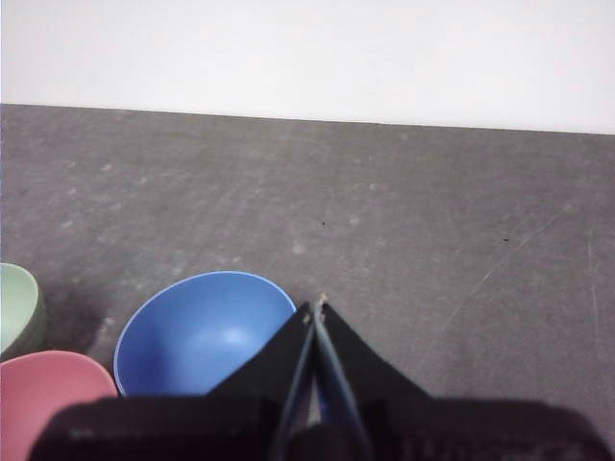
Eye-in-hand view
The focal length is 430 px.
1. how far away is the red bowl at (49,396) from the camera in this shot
36.3 cm
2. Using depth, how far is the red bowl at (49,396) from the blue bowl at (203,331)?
13.3 cm
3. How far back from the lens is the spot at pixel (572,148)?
68.4 cm
